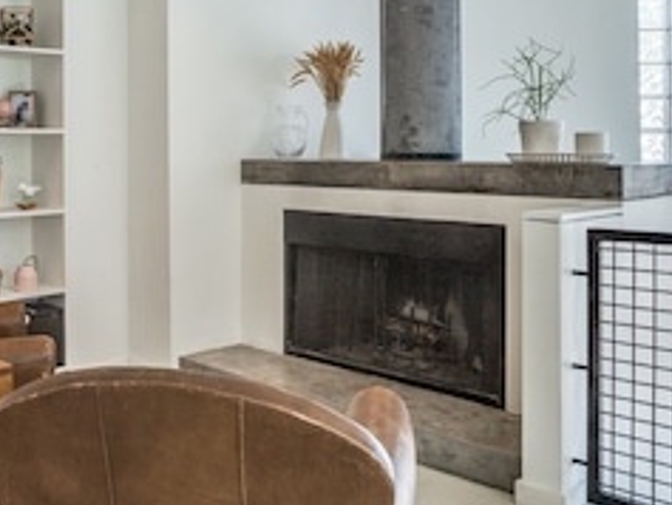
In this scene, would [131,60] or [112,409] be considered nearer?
[112,409]

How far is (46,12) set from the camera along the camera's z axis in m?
4.03

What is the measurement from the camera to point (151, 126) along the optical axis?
4212mm

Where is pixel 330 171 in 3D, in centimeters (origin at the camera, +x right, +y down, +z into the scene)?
(-5, -43, 416)

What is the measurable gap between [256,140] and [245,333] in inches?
43.7

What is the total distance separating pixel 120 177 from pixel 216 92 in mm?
731

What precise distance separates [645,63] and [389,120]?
2.45 m

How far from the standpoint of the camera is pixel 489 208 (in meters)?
3.65

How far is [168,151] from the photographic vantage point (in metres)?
4.13

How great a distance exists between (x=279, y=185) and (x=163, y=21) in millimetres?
1097

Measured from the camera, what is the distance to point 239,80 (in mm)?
4469

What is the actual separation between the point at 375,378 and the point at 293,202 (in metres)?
0.99

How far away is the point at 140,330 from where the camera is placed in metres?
4.45

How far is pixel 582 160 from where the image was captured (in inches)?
141

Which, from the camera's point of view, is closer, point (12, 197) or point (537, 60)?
point (12, 197)

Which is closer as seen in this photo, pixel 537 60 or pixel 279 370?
pixel 279 370

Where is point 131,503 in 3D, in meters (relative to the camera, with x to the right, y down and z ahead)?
(-0.35, 0.42, 1.37)

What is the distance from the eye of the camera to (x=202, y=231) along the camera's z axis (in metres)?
4.36

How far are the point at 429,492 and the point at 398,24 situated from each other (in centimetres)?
216

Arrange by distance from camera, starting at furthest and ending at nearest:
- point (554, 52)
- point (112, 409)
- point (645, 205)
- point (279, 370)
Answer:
point (554, 52) > point (279, 370) > point (645, 205) > point (112, 409)

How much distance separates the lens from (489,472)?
3308 mm

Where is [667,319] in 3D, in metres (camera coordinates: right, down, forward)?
(1.30, 0.24, 3.66)

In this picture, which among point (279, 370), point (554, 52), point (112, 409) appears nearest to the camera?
point (112, 409)
